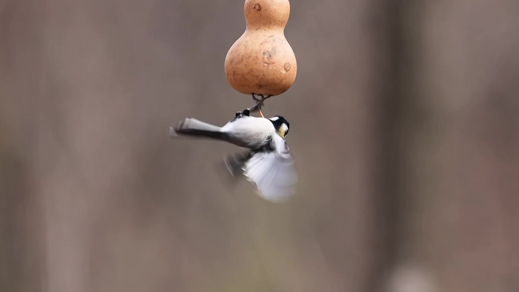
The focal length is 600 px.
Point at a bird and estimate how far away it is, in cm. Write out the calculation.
Position in the image: (258, 153)
Opposite edges: (185, 118), (297, 181)
Size in pixels = √((297 - 185)² + (181 - 118)²) = 129 px
Actual size ≈ 13.5 cm
Distance = focal length × actual size / size in pixels = 600 × 13.5 / 129 = 62.8 cm
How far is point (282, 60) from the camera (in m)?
0.65
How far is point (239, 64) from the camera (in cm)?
65.4
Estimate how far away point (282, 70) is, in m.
0.65
